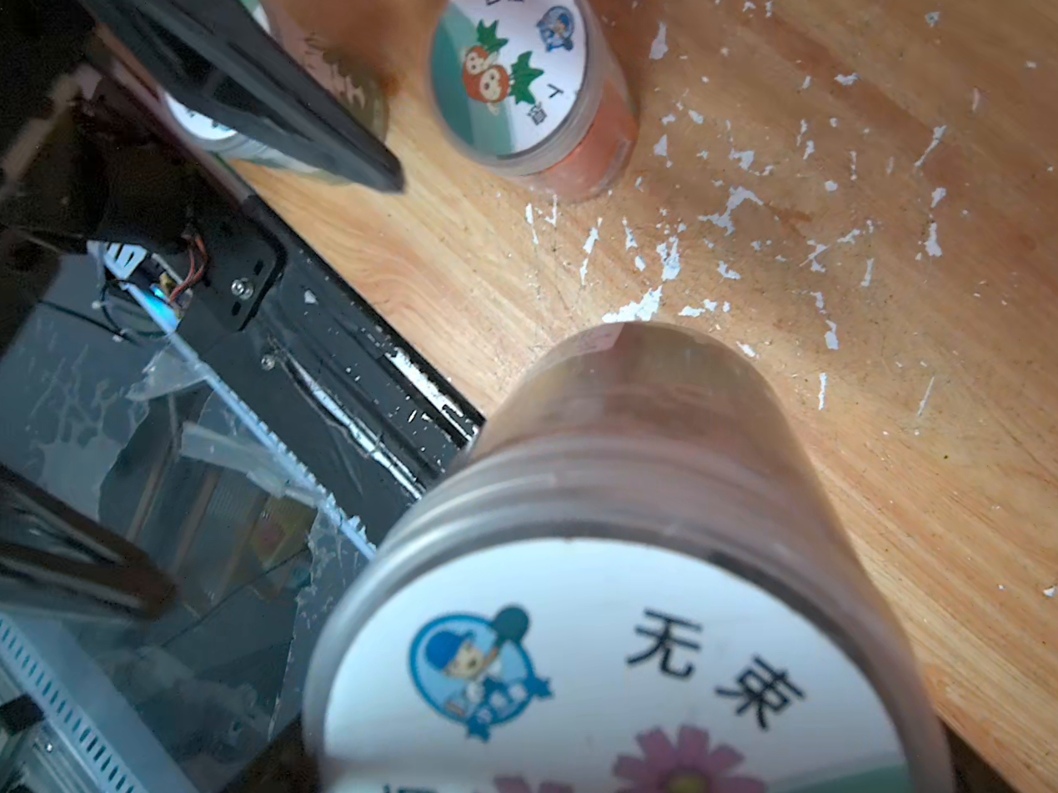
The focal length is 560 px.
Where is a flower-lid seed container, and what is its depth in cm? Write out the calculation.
Position in the image: (526, 77)
Edge pixels: (443, 128), (608, 47)
Span in the image = √((608 − 443)² + (128 − 47)²) = 184 px
Real span ≈ 8.1 cm
Distance from the camera = focal length × real span / span in the image = 560 × 8.1 / 184 = 24.7 cm
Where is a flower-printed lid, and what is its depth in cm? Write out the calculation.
Position in the image: (738, 745)
Edge pixels: (309, 720), (890, 720)
Span in the image = 890 − 309 = 581 px
Real span ≈ 7.7 cm
Distance from the camera = focal length × real span / span in the image = 560 × 7.7 / 581 = 7.4 cm
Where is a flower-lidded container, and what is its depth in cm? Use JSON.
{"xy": [615, 706], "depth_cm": 7.4}
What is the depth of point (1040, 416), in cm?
28.0
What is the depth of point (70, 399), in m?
0.463
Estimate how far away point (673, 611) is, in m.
0.069
